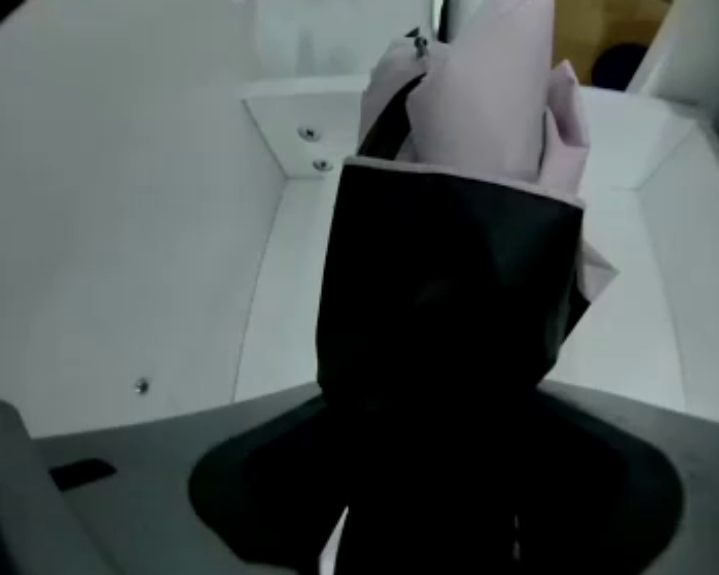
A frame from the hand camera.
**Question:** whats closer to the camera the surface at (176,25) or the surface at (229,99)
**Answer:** the surface at (176,25)

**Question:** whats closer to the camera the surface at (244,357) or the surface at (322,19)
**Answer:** the surface at (244,357)

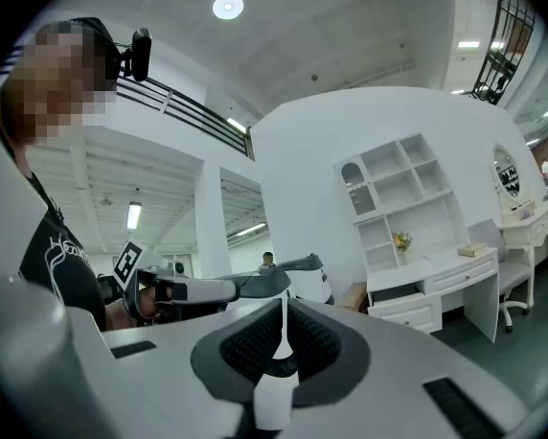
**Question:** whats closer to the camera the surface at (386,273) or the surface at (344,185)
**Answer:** the surface at (386,273)

